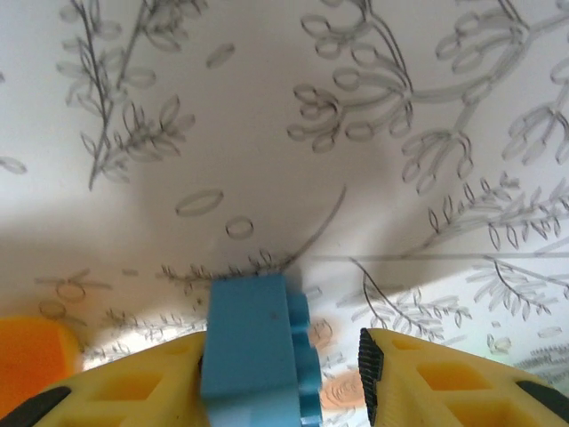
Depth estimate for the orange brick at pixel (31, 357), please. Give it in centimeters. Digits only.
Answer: 8.9
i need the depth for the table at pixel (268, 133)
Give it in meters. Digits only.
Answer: 0.070
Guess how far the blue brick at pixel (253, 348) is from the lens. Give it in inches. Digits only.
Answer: 2.9
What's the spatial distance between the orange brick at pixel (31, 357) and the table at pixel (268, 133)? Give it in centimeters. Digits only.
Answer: 8.5
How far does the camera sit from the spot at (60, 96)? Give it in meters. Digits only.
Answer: 0.062
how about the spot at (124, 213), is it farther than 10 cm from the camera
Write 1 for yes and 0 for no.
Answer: 0
